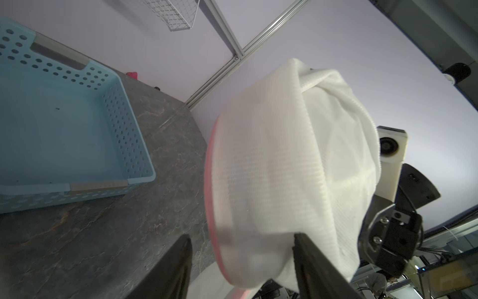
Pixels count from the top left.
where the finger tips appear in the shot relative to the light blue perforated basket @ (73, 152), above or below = below
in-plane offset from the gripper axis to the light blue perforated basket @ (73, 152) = left: 0.324 m, down: 0.066 m
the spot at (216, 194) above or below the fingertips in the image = above
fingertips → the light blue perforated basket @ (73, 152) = 0.399 m
